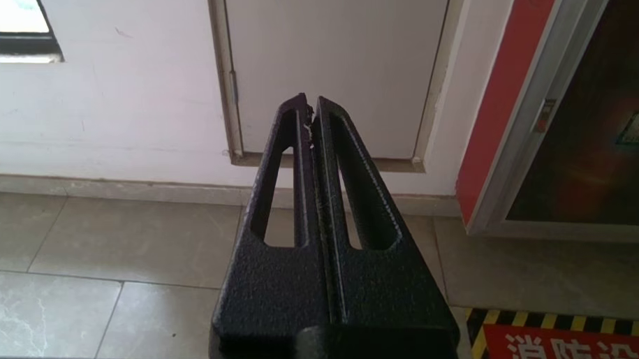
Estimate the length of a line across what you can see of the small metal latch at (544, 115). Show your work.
True size ≈ 7.5 cm
Endpoints: (539, 132), (550, 98)
Size in pixels = √((550 - 539)² + (132 - 98)²) = 36 px
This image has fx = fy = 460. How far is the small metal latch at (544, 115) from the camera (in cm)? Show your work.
Depth = focal length · true size / size in pixels = 460 · 7.5 / 36 = 95.8 cm
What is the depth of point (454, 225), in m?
1.353
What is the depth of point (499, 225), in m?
1.133
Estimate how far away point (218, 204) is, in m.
1.459
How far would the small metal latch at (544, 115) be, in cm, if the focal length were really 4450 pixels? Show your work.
Depth = focal length · true size / size in pixels = 4450 · 7.5 / 36 = 927.1 cm
